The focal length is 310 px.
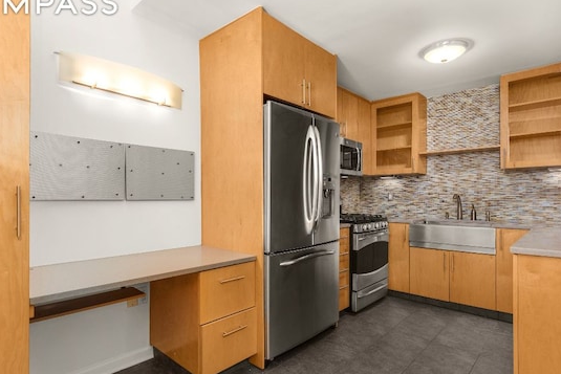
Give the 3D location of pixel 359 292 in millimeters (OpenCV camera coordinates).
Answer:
(822, 1119, 3269)

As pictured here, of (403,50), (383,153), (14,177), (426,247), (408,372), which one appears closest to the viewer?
(14,177)

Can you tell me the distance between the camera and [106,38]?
6.78 feet

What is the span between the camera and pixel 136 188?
2.18m

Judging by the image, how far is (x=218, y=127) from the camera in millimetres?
2456

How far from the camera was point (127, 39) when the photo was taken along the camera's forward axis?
7.12 feet

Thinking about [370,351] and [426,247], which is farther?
[426,247]

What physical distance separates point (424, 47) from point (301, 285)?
92.5 inches

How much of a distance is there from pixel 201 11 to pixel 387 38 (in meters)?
1.53

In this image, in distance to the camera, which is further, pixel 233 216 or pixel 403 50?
pixel 403 50

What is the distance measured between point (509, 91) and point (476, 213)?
4.67 ft

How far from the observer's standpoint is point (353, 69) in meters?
3.32

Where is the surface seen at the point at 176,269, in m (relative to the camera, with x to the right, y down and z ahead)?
(-0.59, 0.47, 1.69)

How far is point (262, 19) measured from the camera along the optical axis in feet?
7.15

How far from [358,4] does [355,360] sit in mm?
2563

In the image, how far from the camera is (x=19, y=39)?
1.15m

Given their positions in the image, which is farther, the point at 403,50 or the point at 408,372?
the point at 403,50

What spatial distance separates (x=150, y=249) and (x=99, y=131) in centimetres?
91

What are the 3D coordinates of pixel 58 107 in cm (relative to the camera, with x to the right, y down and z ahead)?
(-137, -49, 185)

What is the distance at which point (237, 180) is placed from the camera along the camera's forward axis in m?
2.31

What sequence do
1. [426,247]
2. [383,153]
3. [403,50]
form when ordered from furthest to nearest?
[383,153] > [426,247] > [403,50]

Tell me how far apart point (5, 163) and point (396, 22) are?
260cm

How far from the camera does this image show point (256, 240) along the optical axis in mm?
2177
